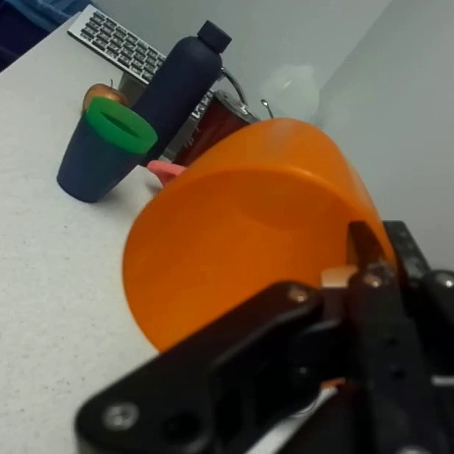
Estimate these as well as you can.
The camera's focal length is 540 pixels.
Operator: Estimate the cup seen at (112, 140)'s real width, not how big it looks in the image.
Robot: Approx. 6.8 cm.
